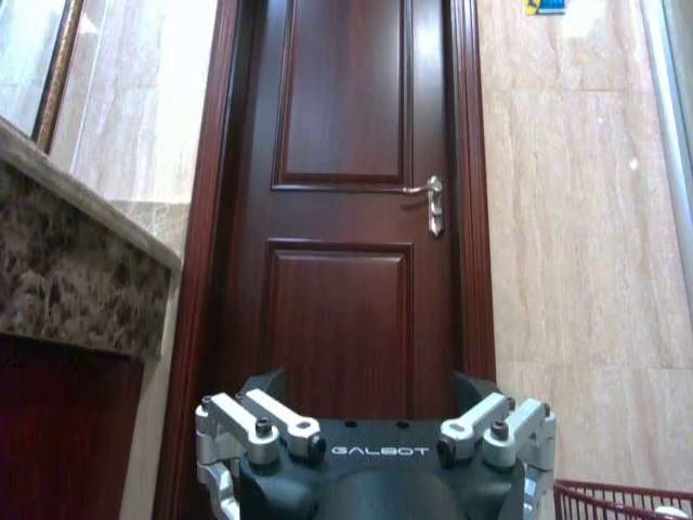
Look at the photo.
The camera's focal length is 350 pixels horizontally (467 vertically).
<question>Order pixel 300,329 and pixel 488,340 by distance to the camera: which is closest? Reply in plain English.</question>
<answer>It's pixel 488,340.</answer>
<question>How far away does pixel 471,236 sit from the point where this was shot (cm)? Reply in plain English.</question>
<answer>Around 95.0 cm.</answer>
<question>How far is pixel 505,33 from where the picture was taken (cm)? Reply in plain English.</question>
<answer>Maybe 110.4 cm.</answer>
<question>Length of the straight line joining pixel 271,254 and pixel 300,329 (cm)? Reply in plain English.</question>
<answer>I get 20.0 cm.</answer>
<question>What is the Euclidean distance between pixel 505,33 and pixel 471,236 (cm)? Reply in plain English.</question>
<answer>Around 53.8 cm.</answer>
